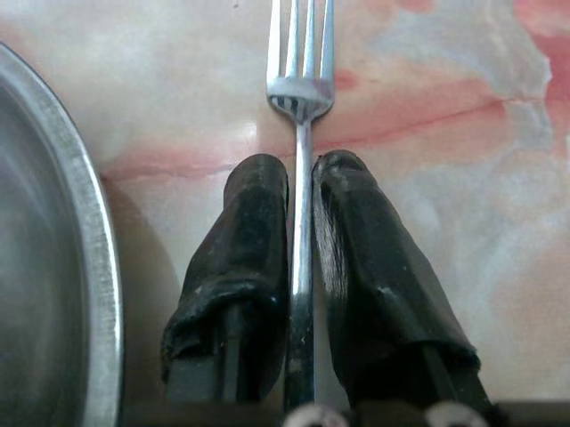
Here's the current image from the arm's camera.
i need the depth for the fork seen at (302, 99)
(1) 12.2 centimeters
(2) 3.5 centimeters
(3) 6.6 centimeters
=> 1
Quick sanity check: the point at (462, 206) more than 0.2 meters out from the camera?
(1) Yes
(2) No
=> 2
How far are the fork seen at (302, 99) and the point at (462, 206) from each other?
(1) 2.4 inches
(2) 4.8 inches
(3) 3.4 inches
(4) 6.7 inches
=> 1
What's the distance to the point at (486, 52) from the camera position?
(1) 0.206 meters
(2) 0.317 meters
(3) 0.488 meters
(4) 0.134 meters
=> 4
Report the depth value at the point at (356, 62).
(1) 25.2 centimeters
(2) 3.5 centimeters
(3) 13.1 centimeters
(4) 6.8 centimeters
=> 3
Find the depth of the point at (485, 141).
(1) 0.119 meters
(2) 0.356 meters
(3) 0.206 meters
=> 1
